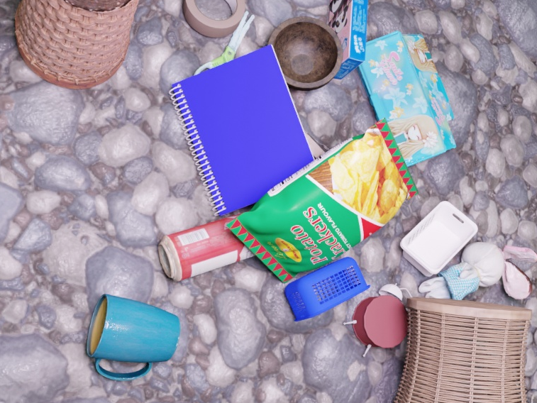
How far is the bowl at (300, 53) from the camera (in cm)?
106.3
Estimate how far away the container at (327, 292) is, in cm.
99.3
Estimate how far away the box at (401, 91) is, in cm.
115.3
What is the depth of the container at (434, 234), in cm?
111.2
